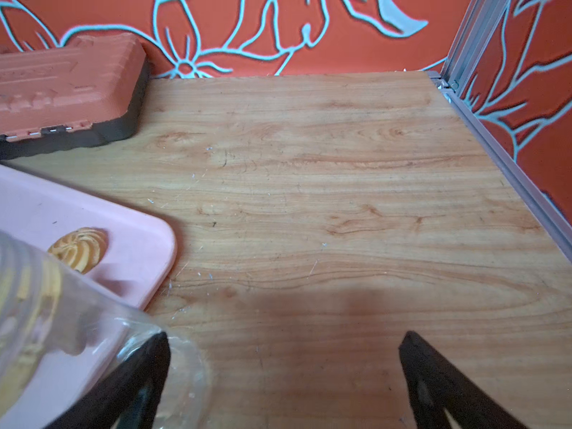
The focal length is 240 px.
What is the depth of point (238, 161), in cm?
26.3
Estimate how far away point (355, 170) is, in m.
0.249
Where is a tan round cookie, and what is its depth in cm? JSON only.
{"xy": [79, 249], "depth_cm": 18.4}
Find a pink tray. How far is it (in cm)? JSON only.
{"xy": [31, 200], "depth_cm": 23.4}
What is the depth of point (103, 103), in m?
0.259
